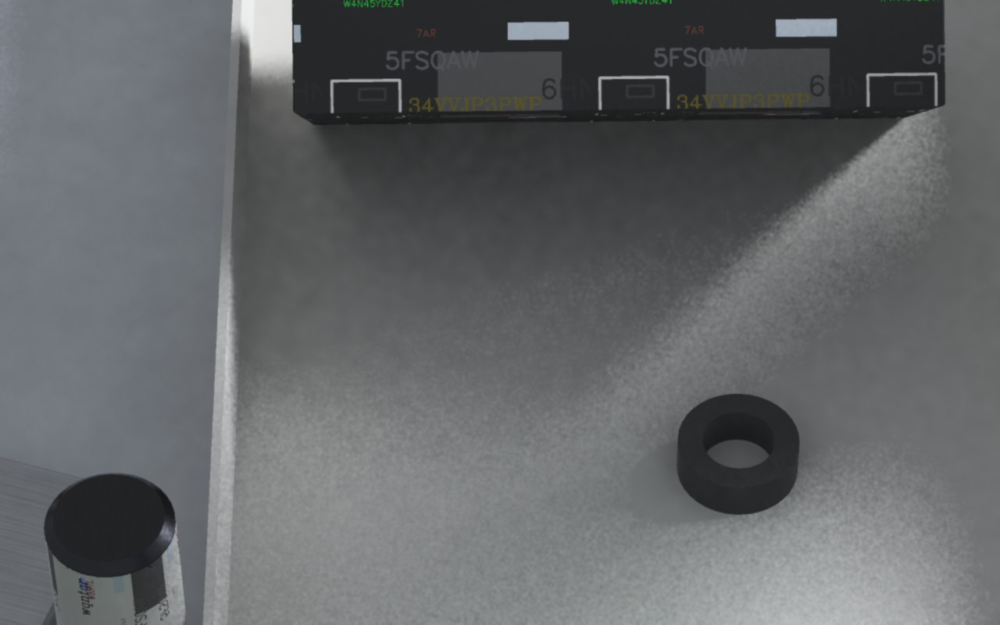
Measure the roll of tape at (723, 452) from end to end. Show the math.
Physical size ≈ 5.3 cm
Edge pixels: (677, 451), (798, 456)
Size in pixels = √((798 − 677)² + (456 − 451)²) = 121 px
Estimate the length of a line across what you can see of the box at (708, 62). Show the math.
Physical size ≈ 28.3 cm
Edge pixels: (292, 62), (944, 62)
Size in pixels = 944 − 292 = 652 px
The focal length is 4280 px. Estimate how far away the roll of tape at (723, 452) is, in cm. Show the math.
Distance from the camera = focal length × physical size / size in pixels = 4280 × 5.3 / 121 = 187.5 cm
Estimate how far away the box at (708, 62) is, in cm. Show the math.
Distance from the camera = focal length × physical size / size in pixels = 4280 × 28.3 / 652 = 185.8 cm
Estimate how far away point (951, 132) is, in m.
2.037
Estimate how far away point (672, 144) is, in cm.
203.3
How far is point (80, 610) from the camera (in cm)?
172.7
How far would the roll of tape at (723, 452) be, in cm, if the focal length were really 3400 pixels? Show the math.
Distance from the camera = focal length × physical size / size in pixels = 3400 × 5.3 / 121 = 148.9 cm
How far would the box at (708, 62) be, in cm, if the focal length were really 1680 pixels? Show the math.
Distance from the camera = focal length × physical size / size in pixels = 1680 × 28.3 / 652 = 72.9 cm
